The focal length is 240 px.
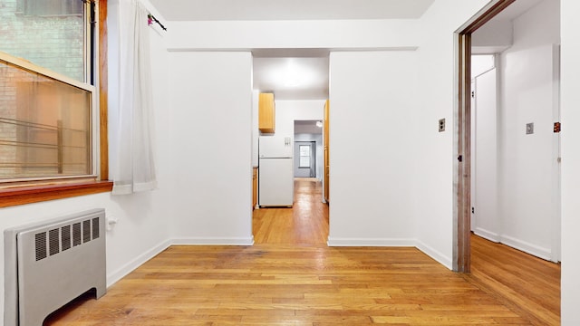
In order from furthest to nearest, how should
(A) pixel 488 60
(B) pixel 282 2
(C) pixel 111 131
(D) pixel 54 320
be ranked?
(A) pixel 488 60, (B) pixel 282 2, (C) pixel 111 131, (D) pixel 54 320

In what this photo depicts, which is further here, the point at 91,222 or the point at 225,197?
the point at 225,197

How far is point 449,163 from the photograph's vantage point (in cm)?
205

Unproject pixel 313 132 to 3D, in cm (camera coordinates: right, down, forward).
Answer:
(108, -142, 1143)

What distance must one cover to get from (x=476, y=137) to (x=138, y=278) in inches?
146

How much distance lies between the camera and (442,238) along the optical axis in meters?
2.12

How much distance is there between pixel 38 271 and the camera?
1202 millimetres

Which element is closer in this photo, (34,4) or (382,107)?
(34,4)

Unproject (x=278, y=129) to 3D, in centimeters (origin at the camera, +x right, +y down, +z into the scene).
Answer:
(-24, -71, 527)

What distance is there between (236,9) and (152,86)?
1.08 m

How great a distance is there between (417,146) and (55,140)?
2.93 m

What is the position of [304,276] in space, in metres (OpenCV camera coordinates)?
(0.11, 0.86, 1.86)

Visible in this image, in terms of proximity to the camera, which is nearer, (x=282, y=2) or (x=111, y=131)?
(x=111, y=131)

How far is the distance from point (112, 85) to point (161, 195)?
109 cm

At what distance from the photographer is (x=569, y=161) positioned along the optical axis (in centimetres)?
113

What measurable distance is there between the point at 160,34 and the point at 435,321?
10.4 feet

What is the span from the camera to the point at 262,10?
236cm

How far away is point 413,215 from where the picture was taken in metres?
2.54

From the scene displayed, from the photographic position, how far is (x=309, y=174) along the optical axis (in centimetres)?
1285

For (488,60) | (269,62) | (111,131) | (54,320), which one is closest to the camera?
(54,320)

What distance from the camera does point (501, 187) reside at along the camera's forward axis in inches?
104

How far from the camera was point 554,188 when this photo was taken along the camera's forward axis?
7.17ft

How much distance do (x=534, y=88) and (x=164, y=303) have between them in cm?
355
